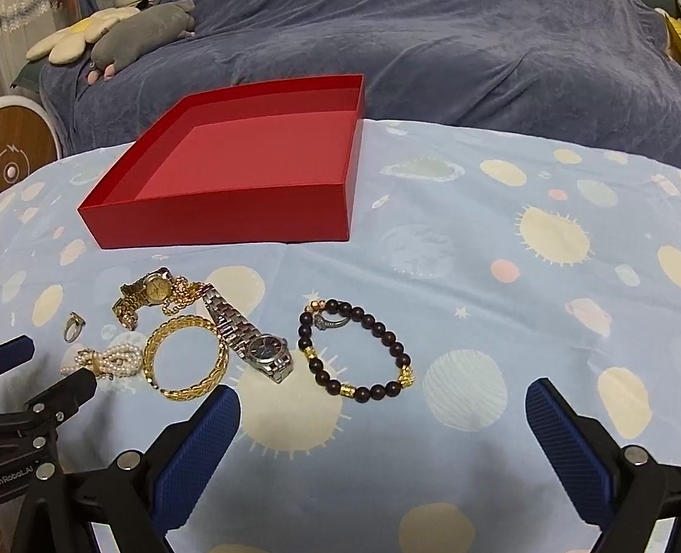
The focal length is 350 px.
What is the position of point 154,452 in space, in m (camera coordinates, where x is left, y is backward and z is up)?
(0.048, -0.071, -0.043)

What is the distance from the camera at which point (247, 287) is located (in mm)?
232

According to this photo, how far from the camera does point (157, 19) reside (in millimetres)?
883

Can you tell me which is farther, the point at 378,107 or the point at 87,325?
the point at 378,107

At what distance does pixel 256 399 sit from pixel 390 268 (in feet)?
0.390

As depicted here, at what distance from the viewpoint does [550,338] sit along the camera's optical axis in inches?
7.18

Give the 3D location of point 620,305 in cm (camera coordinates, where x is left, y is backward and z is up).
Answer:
(-19.6, -18.9, -2.0)

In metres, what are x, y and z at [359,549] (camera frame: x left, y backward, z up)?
(-0.005, -0.123, -0.122)

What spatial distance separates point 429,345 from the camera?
0.192 metres

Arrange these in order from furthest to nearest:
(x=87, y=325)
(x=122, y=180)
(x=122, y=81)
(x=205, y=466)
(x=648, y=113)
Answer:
(x=122, y=81) → (x=648, y=113) → (x=122, y=180) → (x=87, y=325) → (x=205, y=466)

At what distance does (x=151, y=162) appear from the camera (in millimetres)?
349

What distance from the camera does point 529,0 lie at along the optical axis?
0.773 metres

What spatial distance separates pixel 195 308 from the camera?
8.84 inches

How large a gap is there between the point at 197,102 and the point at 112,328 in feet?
1.064

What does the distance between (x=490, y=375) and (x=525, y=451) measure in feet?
0.155

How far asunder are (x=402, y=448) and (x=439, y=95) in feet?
2.530

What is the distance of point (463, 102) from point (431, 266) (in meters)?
0.656

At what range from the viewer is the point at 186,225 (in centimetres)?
24.8

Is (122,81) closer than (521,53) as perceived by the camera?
No

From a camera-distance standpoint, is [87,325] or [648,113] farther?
[648,113]

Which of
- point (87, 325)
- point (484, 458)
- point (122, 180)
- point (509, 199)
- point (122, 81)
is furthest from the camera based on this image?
point (122, 81)

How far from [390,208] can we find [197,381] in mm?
187

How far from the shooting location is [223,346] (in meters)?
0.200
